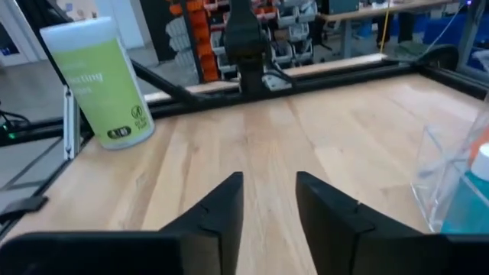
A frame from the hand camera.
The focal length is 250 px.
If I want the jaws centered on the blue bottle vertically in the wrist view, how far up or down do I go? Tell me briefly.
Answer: Shift 6.5 centimeters down to line up.
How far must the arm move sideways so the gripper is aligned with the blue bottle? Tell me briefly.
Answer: Roughly 16.1 centimeters right for the blue bottle.
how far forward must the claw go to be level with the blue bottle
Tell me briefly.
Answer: Estimated 6.1 centimeters.
